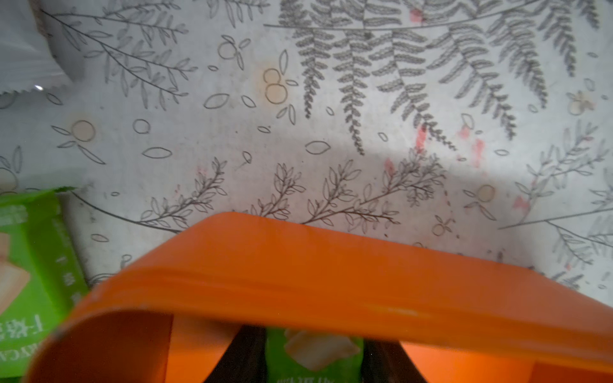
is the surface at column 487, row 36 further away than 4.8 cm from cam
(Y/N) Y
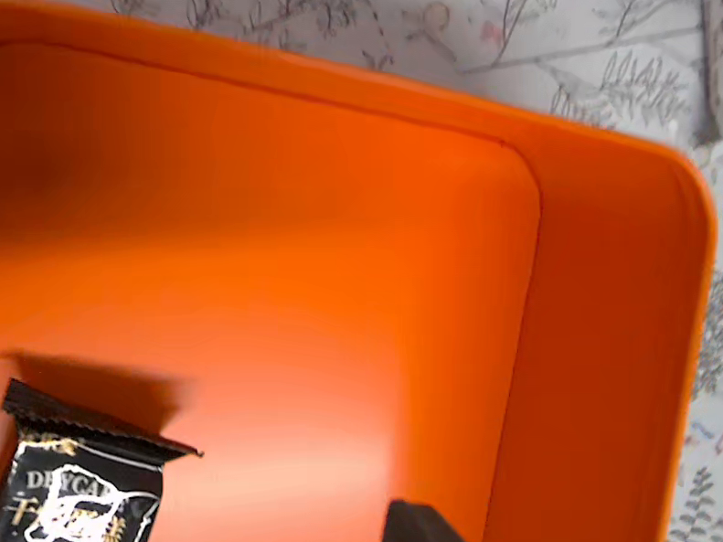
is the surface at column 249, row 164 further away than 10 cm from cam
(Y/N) Y
